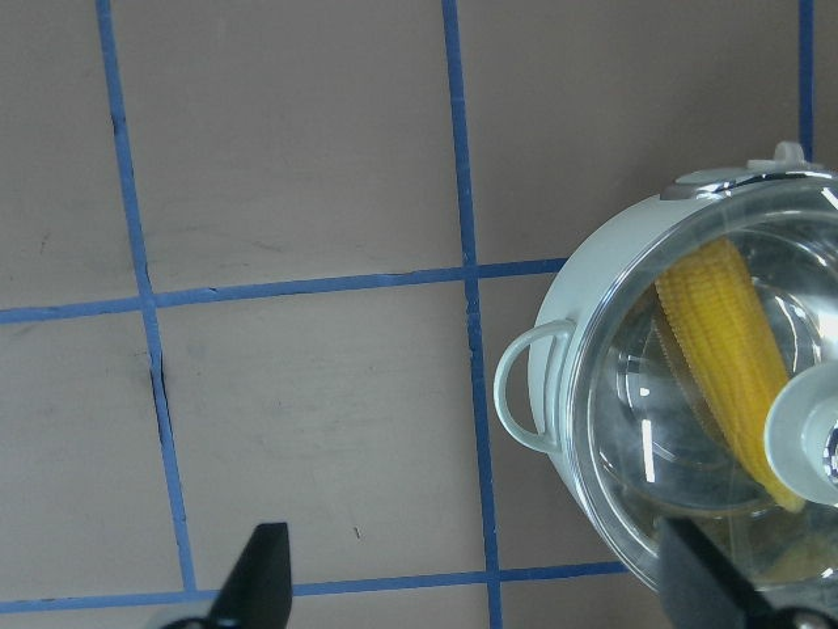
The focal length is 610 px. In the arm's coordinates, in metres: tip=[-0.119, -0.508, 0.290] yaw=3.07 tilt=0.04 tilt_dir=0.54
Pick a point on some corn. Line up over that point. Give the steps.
Corn: at (709, 298)
Spot straight below the gripper: (453, 343)
Error right in the image ~ 0.145 m
Error up in the image ~ 0.043 m
Image right, in the arm's axes = (cos(yaw), sin(yaw)) = (cos(3.07), sin(3.07)) = (-0.997, 0.072)
Image up, in the arm's axes = (-sin(yaw), cos(yaw)) = (-0.072, -0.997)
Move = error right * image right + error up * image up = 0.145 * (-0.997, 0.072) + 0.043 * (-0.072, -0.997) = (-0.148, -0.032) m
New position = tip + move = (-0.119, -0.508) + (-0.148, -0.032) = (-0.267, -0.540) m
Length of the move = sqrt((-0.148)**2 + (-0.032)**2) = 0.151 m
Lined up before the move (within 0.02 m)? 0.151 >= 0.02, so no
